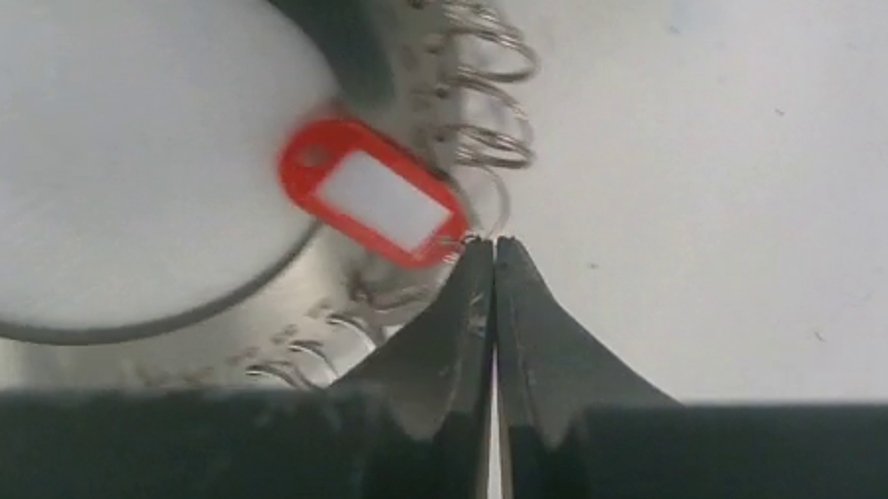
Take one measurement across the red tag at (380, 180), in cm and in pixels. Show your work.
Real span ~ 2.2 cm
Edge pixels: (349, 234), (399, 150)
Span in the image = sqrt((399 - 349)**2 + (234 - 150)**2) = 98 px
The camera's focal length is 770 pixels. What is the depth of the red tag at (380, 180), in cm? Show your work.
Distance = focal length * real span / span in the image = 770 * 2.2 / 98 = 17.3 cm
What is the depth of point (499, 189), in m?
0.20
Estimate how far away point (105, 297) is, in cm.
15.9
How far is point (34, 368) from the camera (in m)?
0.16
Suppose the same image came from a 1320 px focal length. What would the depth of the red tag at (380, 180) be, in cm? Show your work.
Distance = focal length * real span / span in the image = 1320 * 2.2 / 98 = 29.6 cm
